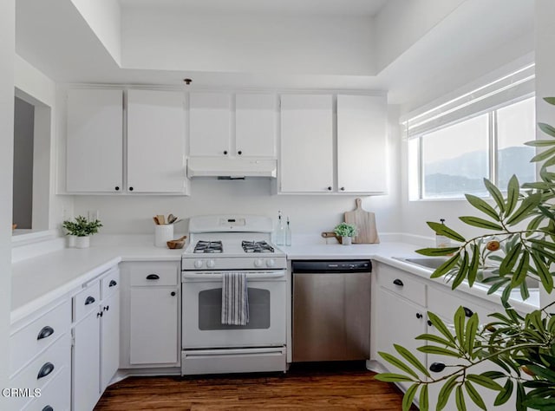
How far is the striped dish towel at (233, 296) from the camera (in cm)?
230.7
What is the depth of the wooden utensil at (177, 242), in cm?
267.6
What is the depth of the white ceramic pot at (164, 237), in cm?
279.5
